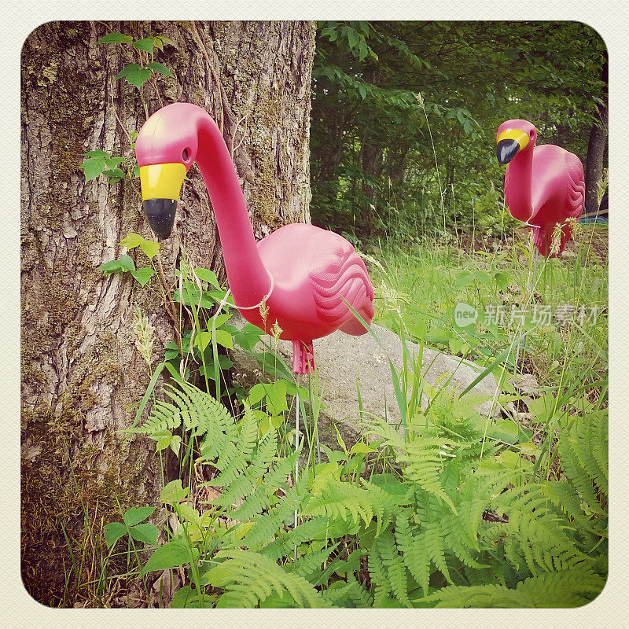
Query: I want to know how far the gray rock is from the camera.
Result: 1.67 m.
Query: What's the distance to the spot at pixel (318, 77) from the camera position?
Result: 1.66 m.
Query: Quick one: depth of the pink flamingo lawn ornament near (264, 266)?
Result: 1.52 m.
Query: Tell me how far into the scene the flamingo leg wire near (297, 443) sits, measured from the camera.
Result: 1.58 m.
